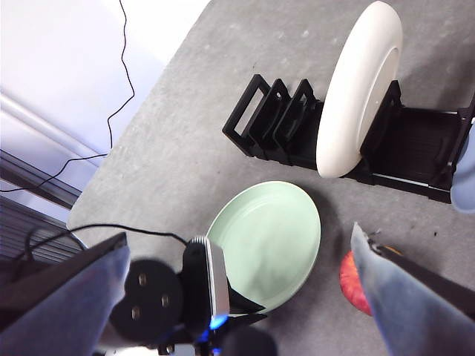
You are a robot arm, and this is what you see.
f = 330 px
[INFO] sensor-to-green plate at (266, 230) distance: 49.2 centimetres
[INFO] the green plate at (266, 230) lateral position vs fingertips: right: 3.4 centimetres
